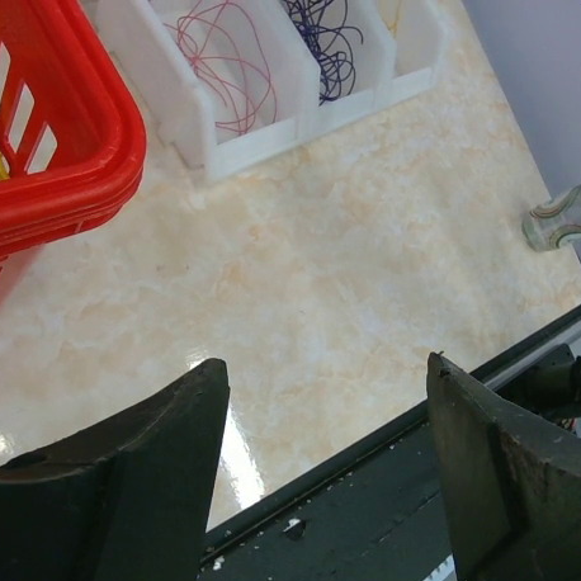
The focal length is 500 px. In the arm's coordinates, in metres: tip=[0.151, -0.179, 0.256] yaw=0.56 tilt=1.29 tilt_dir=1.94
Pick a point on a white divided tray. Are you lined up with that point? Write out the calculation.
White divided tray: at (198, 102)
Spot straight below the gripper: (139, 437)
Gap right in the image ≈ -0.008 m (as if seen from straight overhead; perspective puts the point's pixel right of the landing spot)
Gap up in the image ≈ 0.229 m
Image right, in the arm's axes = (cos(yaw), sin(yaw)) = (cos(0.56), sin(0.56)) = (0.847, 0.531)
Image up, in the arm's axes = (-sin(yaw), cos(yaw)) = (-0.531, 0.847)
Move = gap right × image right + gap up × image up = -0.008 × (0.847, 0.531) + 0.229 × (-0.531, 0.847) = (-0.128, 0.190) m
New position = tip + move = (0.151, -0.179) + (-0.128, 0.190) = (0.023, 0.011) m
Distance to move = √((-0.128)² + 0.190²) = 0.229 m
Lined up (within 0.02 m)? 0.229 ≥ 0.02, so no
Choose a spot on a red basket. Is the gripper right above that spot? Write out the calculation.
Red basket: at (60, 113)
Spot straight below the gripper: (139, 437)
Gap right in the image ≈ -0.083 m
Gap up in the image ≈ 0.075 m
Image right, in the arm's axes = (cos(yaw), sin(yaw)) = (cos(0.56), sin(0.56)) = (0.847, 0.531)
Image up, in the arm's axes = (-sin(yaw), cos(yaw)) = (-0.531, 0.847)
Move = gap right × image right + gap up × image up = -0.083 × (0.847, 0.531) + 0.075 × (-0.531, 0.847) = (-0.110, 0.019) m
New position = tip + move = (0.151, -0.179) + (-0.110, 0.019) = (0.041, -0.160) m
Distance to move = √((-0.110)² + 0.019²) = 0.112 m
Lined up (within 0.02 m)? 0.112 ≥ 0.02, so no
